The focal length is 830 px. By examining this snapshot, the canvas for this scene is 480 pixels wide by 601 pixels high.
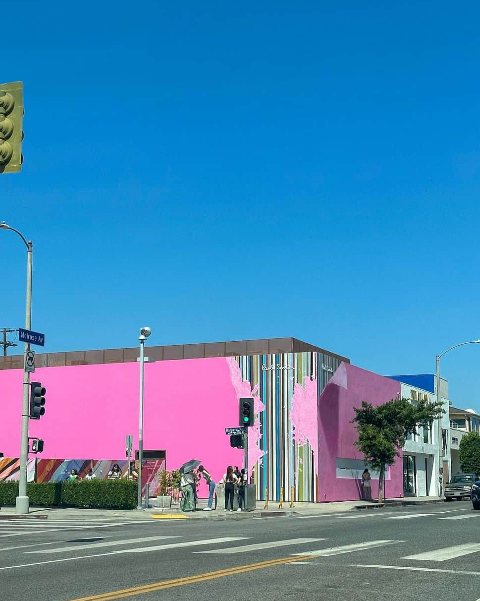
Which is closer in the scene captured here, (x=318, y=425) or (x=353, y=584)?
(x=353, y=584)

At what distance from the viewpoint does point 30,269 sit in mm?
28404

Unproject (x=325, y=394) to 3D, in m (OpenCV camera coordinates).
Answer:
(4.18, 4.58, 40.18)

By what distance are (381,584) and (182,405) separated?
32306mm

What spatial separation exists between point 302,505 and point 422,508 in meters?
5.10

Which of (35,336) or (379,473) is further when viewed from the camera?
(379,473)

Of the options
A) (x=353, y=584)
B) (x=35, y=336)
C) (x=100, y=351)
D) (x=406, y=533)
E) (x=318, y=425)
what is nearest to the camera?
(x=353, y=584)

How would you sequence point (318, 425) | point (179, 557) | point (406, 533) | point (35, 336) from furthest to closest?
point (318, 425)
point (35, 336)
point (406, 533)
point (179, 557)

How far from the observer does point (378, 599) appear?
28.2 feet

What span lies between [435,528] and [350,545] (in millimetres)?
5218

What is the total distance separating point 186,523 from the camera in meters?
23.5

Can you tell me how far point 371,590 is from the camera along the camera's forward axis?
30.1 feet

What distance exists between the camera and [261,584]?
380 inches

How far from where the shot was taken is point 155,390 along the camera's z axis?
1677 inches

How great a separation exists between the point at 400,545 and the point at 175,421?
27.6 m

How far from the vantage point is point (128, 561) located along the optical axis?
40.7 feet

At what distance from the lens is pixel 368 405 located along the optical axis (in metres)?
42.4

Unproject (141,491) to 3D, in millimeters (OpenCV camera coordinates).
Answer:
(-4050, 7849, 33776)

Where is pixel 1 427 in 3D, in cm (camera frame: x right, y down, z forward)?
(-1334, 712, 4602)

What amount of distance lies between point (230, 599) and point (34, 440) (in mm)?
20378

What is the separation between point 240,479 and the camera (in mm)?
30922

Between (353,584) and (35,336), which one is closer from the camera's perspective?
(353,584)

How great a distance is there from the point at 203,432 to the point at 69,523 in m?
17.9
